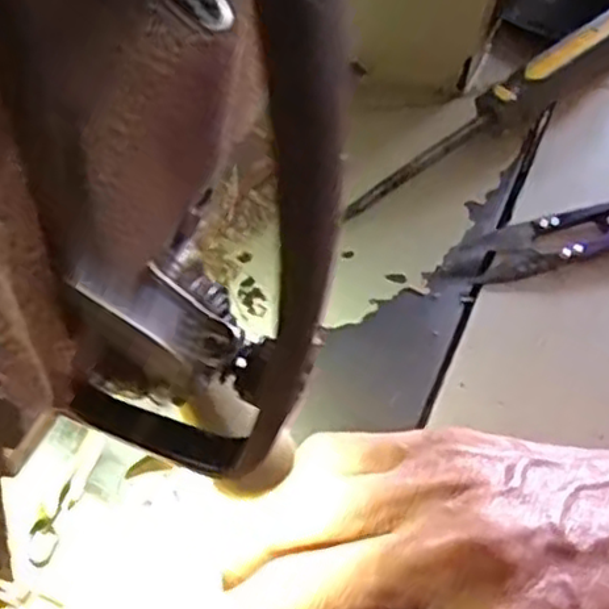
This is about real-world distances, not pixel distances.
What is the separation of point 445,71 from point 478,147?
4.5 centimetres

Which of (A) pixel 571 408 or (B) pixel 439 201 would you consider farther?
(B) pixel 439 201

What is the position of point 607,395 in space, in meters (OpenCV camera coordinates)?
(0.107, 0.033, 0.301)

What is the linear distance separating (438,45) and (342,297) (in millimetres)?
132

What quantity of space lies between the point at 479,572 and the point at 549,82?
248mm

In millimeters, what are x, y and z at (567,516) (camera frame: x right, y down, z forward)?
(65, 52, 205)

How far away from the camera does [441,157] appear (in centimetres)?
35.4

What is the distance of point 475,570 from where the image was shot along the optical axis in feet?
0.622

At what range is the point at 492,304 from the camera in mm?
316

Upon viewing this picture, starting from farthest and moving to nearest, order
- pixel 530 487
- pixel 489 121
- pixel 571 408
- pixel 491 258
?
1. pixel 489 121
2. pixel 491 258
3. pixel 571 408
4. pixel 530 487

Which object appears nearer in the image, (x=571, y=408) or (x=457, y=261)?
(x=571, y=408)

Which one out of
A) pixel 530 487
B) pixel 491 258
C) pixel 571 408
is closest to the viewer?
pixel 530 487

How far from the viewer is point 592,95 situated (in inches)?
15.17

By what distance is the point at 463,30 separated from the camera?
0.367 m

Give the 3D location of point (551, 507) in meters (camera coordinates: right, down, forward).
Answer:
(0.061, 0.050, 0.206)

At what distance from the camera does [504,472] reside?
214mm

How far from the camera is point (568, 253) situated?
32.9cm

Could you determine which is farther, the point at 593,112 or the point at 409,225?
the point at 593,112

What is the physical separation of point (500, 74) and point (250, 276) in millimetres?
164

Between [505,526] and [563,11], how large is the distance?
0.305m

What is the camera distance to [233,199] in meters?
0.339

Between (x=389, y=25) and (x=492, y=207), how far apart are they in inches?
3.61

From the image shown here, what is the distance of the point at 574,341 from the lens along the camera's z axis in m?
0.312
